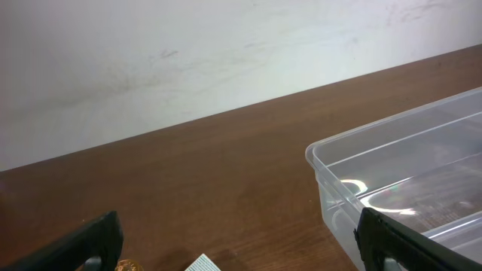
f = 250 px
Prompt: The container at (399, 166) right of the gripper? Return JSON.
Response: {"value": true}

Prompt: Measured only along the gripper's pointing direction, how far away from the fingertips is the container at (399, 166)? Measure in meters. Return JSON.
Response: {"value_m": 0.187}

